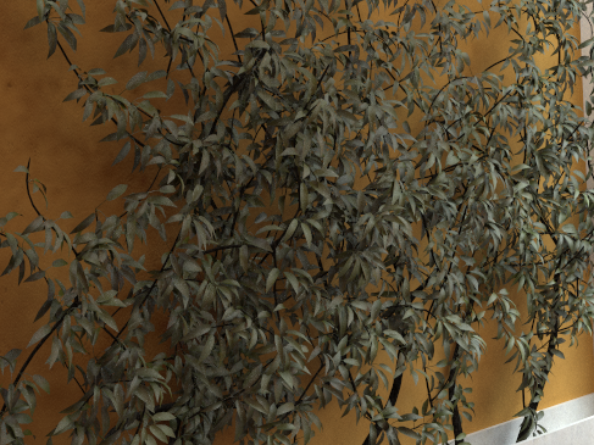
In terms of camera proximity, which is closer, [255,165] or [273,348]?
[273,348]

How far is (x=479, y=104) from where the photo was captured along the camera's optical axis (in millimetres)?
4271

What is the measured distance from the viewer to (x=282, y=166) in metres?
3.23

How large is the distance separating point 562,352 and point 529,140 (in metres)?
0.85

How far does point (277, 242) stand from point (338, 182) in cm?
41

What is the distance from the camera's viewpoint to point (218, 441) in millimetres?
3508

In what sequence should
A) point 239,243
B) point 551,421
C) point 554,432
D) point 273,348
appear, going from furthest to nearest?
point 551,421, point 554,432, point 239,243, point 273,348

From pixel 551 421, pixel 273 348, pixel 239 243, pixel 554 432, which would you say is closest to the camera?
pixel 273 348

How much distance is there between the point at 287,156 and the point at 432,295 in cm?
75

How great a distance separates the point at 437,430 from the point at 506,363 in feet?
1.52

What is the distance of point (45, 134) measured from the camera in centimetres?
311

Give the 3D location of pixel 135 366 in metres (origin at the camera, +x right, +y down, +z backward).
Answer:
(-0.40, 0.36, -2.81)

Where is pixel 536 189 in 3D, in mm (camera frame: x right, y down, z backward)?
(987, -135, -4405)

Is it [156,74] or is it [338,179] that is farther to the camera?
[338,179]

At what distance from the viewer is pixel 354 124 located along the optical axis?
11.0 feet

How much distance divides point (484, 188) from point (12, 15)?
1.55m

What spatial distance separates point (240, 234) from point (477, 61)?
1.46 m

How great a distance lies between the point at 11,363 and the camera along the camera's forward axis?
260 cm

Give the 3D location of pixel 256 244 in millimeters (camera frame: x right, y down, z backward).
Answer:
(-107, 58, -2951)

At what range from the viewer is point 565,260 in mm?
4581

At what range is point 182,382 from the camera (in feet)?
10.4

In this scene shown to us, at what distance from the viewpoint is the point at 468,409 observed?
426 centimetres
